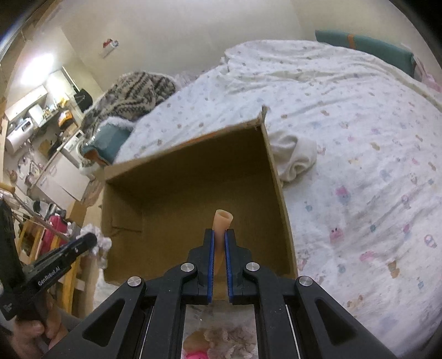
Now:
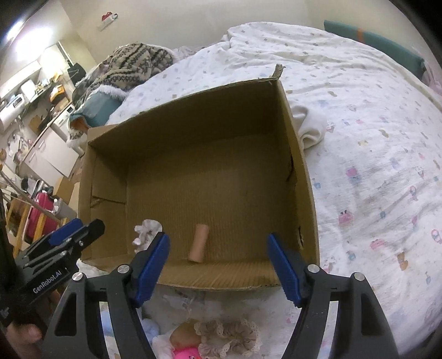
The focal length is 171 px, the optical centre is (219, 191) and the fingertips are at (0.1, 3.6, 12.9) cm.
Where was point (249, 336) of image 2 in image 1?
[250, 340]
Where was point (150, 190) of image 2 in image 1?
[163, 220]
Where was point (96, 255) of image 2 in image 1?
[117, 275]
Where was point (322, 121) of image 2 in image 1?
[311, 146]
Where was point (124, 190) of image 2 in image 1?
[140, 220]
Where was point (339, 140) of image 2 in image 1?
[329, 161]
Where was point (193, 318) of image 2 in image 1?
[203, 327]
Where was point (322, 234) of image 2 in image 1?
[314, 251]
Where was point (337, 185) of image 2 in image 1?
[328, 205]
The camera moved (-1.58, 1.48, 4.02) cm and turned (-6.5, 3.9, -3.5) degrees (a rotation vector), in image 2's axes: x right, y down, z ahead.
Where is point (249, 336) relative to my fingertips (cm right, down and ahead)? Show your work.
Same point in image 1: (250, 340)
Lens distortion: too large to triangulate
Depth by eye ≈ 13.2 cm
Right of the camera ≈ 3.2 cm
Down from the camera ≈ 15.7 cm
From the fingertips = (right, down, depth) - fingertips = (3.2, 15.7, 13.2) - (0.1, 3.6, 12.9) = (3.1, 12.1, 0.3) cm
Between the fingers? no
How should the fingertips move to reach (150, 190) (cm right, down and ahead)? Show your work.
Same point in image 1: (163, 220)
Lens distortion: small
Without the rotation = (163, 220) rotated by (6.5, -3.9, 3.5) degrees = (149, 197)
Parallax in y = 197 - 190 = 7 px, too small to triangulate
Depth by eye ≈ 27.1 cm
Right of the camera ≈ -11.7 cm
Down from the camera ≈ -0.1 cm
From the fingertips = (right, down, depth) - fingertips = (-11.7, -0.1, 27.1) - (0.1, 3.6, 12.9) = (-11.8, -3.7, 14.2) cm
Between the fingers? no
